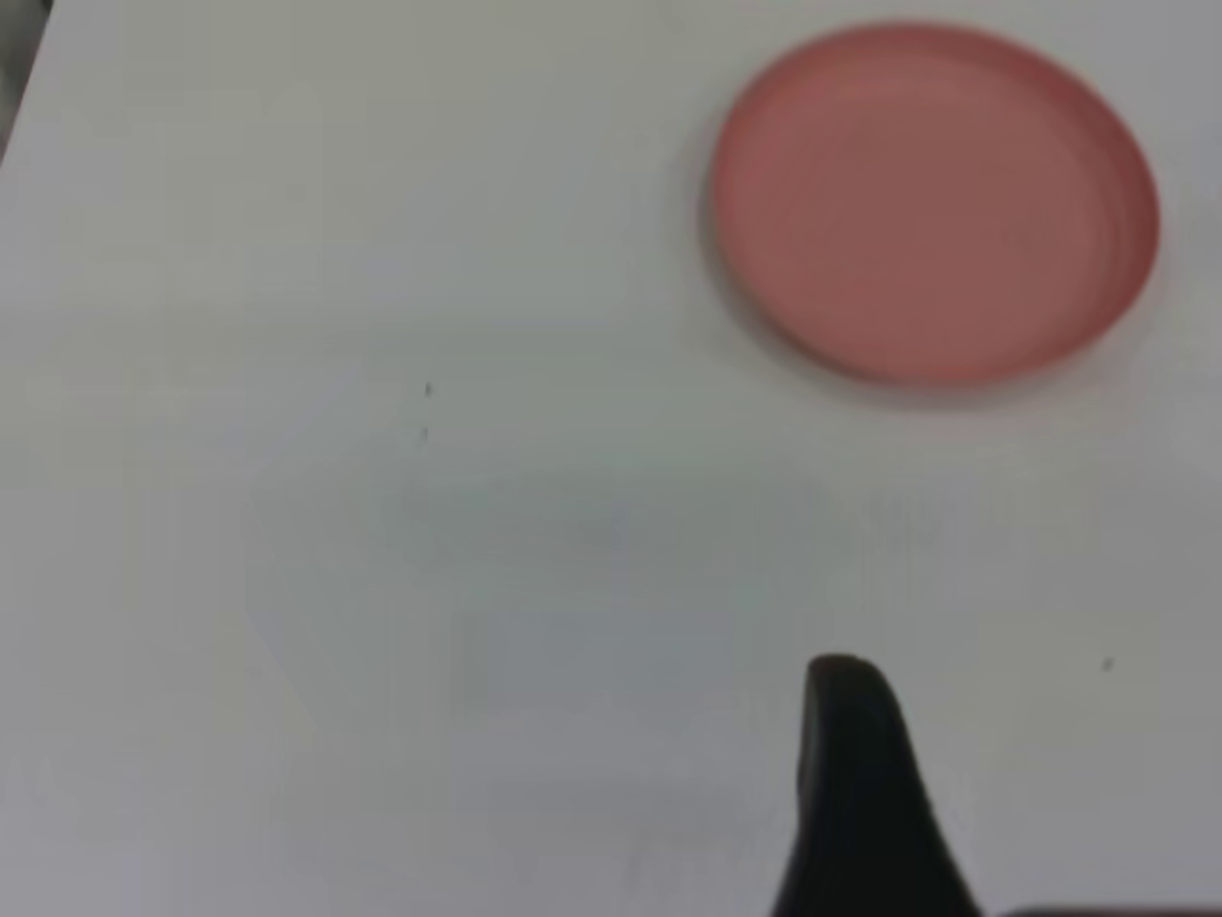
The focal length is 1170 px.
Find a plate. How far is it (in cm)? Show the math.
Pixel: (936, 201)
Opposite edges: (711, 187), (1160, 225)
Apparent size = √((1160 - 711)² + (225 - 187)²) = 451 px
Actual size ≈ 20.4 cm
Distance from the camera = focal length × actual size / apparent size = 1170 × 20.4 / 451 = 52.9 cm
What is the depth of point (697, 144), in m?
0.561
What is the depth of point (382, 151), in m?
0.556
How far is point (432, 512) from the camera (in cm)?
48.1
